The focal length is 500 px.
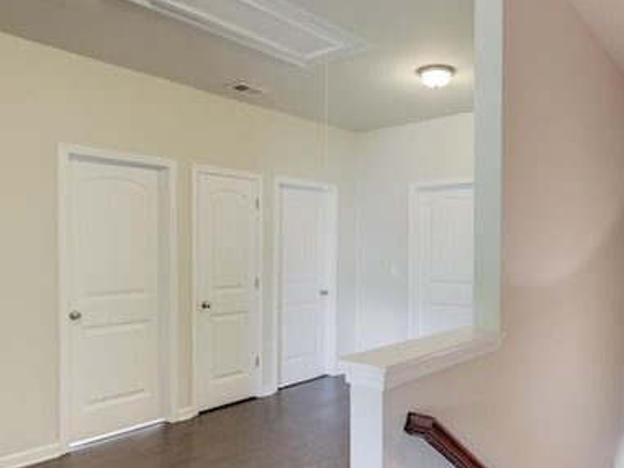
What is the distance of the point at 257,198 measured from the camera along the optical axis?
4702 mm

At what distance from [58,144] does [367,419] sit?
303cm

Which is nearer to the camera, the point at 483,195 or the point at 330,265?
the point at 483,195

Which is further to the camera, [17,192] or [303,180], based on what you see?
[303,180]

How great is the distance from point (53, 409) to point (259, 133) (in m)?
2.67

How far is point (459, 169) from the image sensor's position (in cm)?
469

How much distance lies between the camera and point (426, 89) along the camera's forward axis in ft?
13.0

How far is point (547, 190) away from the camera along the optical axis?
221 centimetres

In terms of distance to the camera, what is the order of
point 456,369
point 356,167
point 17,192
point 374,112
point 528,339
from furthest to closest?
point 356,167, point 374,112, point 17,192, point 528,339, point 456,369

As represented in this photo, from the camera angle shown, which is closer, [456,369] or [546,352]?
[456,369]

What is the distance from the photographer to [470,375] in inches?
68.1

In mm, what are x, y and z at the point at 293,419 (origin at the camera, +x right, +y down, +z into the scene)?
(-125, 1487, 4035)

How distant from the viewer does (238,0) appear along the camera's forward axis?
8.69ft

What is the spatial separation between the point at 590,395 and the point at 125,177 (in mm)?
3486

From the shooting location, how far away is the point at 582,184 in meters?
2.60

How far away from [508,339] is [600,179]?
1.55 metres

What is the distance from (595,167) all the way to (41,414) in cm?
378

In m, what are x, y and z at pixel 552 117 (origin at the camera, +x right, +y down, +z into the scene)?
(1.14, -0.56, 2.26)

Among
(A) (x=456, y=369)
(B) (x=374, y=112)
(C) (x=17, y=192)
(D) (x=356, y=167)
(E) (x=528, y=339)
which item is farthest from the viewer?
(D) (x=356, y=167)

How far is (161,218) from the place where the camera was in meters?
4.13

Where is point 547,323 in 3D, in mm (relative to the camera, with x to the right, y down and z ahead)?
(1117, 423, 2223)

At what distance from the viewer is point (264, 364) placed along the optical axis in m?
4.75

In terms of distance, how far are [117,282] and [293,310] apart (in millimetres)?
1749
